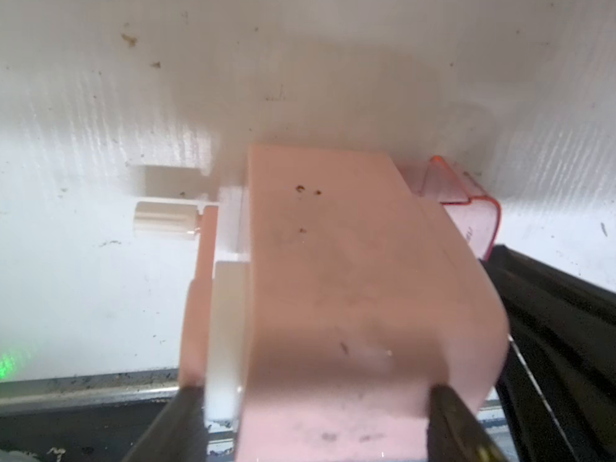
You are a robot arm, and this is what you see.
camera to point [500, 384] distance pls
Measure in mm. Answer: Roughly 137 mm.
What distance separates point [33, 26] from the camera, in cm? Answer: Roughly 10.9 cm.
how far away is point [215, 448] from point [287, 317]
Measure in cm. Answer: Roughly 17.9 cm.
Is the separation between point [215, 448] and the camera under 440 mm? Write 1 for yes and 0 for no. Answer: 1
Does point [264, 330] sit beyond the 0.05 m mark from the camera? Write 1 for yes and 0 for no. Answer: 1
